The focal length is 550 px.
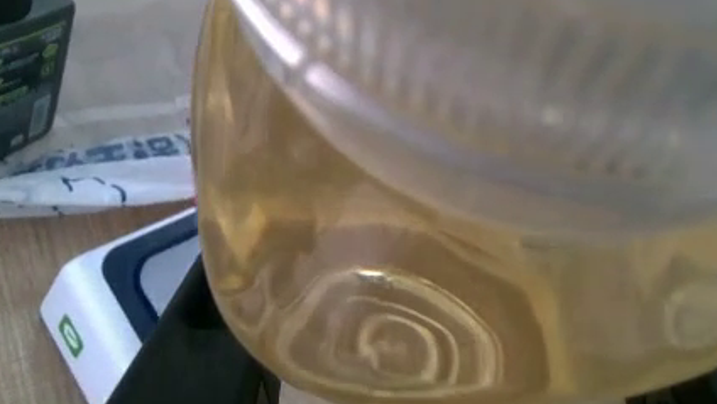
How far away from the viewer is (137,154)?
0.34 meters

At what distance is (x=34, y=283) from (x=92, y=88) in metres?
0.13

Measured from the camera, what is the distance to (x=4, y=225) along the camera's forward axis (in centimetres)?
29.1

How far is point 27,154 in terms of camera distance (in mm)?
318

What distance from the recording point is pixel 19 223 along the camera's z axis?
0.969ft

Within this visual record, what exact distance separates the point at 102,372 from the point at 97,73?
0.20 m

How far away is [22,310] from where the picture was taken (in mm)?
279

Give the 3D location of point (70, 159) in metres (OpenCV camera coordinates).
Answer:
(-0.161, -0.024, 0.318)

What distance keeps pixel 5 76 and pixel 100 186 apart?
64 millimetres

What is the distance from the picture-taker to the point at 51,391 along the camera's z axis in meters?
0.27

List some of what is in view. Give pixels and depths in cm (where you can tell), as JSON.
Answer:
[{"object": "scanner", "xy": [117, 306], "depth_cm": 25.1}, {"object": "bottle", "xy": [489, 222]}]

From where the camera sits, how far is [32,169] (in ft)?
1.01

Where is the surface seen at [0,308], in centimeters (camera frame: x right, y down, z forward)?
(-17.1, 5.1, 27.5)

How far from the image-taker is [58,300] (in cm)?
26.1

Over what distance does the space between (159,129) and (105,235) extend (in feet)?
0.29
